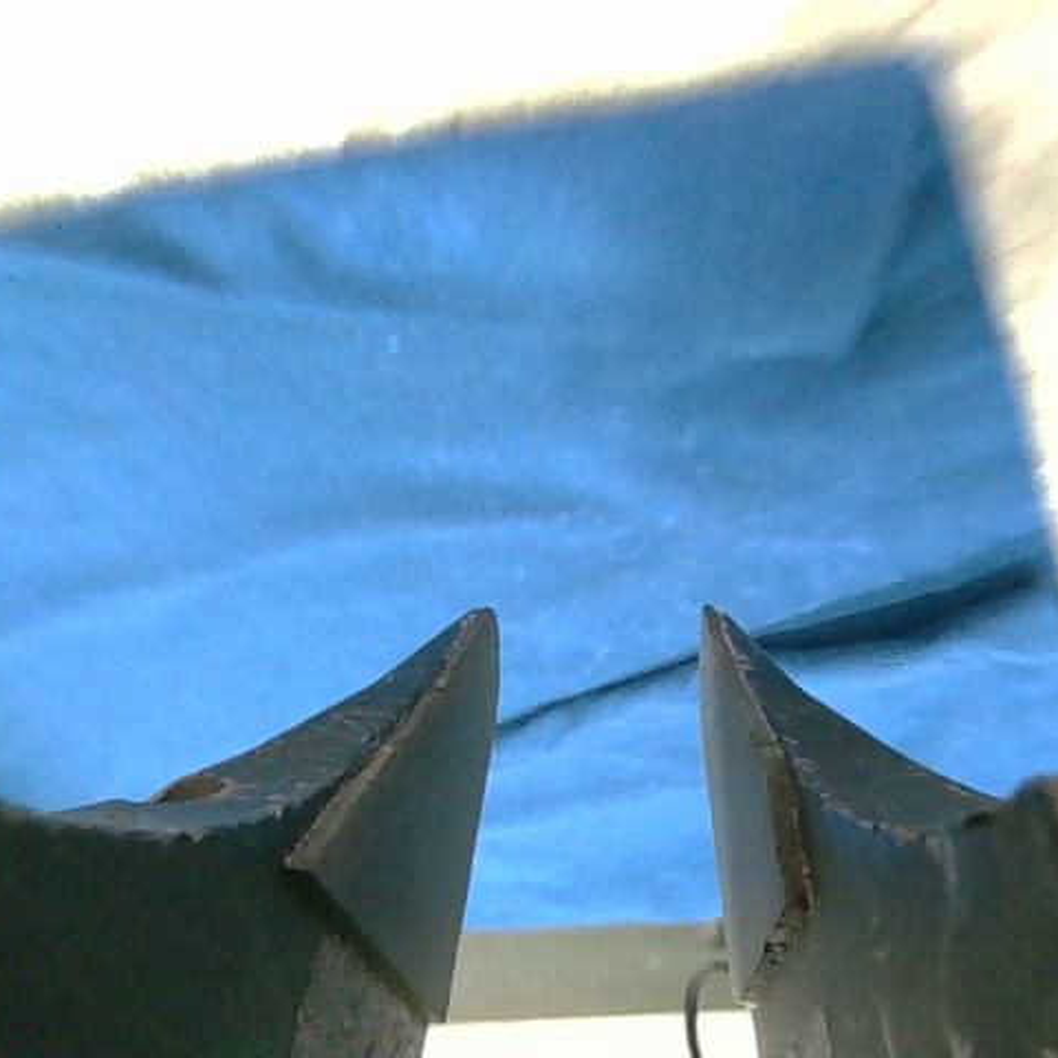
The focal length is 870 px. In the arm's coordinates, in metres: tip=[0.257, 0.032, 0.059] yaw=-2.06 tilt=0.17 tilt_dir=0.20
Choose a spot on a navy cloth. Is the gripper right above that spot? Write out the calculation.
Navy cloth: at (591, 375)
Going straight down, the gripper lands at: (628, 453)
Offset right in the picture ≈ -0.007 m
Offset up in the picture ≈ 0.020 m
Picture right, in the arm's axes = (cos(yaw), sin(yaw)) = (cos(-2.06), sin(-2.06)) = (-0.470, -0.883)
Picture up, in the arm's axes = (-sin(yaw), cos(yaw)) = (0.883, -0.470)
Move = offset right × picture right + offset up × picture up = -0.007 × (-0.470, -0.883) + 0.020 × (0.883, -0.470) = (0.021, -0.003) m
Target = tip + move = (0.257, 0.032) + (0.021, -0.003) = (0.278, 0.029) m
Distance to move = √(0.021² + (-0.003)²) = 0.021 m
Lined up (within 0.02 m)? 0.021 ≥ 0.02, so no
